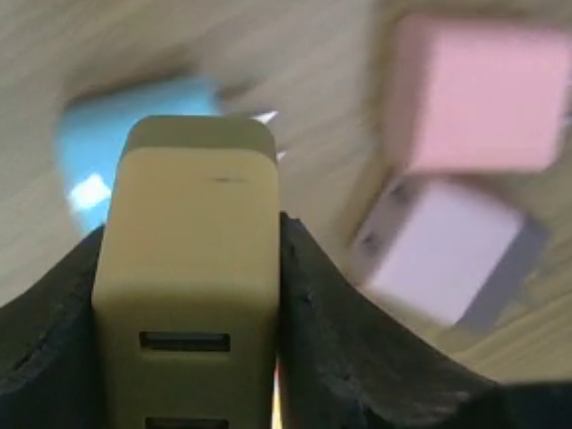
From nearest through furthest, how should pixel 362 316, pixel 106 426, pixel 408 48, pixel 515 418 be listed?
pixel 515 418, pixel 362 316, pixel 106 426, pixel 408 48

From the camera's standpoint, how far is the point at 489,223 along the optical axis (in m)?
0.23

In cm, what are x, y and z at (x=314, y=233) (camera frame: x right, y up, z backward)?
(0.9, -0.6, -25.5)

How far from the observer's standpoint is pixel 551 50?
214 millimetres

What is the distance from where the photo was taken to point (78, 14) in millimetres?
209

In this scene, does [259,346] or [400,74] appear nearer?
[259,346]

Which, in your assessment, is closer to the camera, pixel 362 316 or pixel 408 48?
pixel 362 316

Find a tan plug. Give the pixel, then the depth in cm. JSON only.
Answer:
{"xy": [187, 185], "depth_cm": 12.0}

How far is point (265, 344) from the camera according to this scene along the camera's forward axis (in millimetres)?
109

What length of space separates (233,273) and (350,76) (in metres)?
0.14

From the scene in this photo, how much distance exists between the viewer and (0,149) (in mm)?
221

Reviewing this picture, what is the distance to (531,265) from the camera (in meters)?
0.24

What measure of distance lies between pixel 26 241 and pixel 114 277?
0.461ft

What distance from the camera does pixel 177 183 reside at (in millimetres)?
120

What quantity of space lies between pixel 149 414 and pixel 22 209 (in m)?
0.13

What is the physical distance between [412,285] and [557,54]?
0.08 metres

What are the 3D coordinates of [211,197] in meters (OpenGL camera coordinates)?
(-0.011, 0.003, -0.118)

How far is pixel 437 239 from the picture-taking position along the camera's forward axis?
0.23 metres
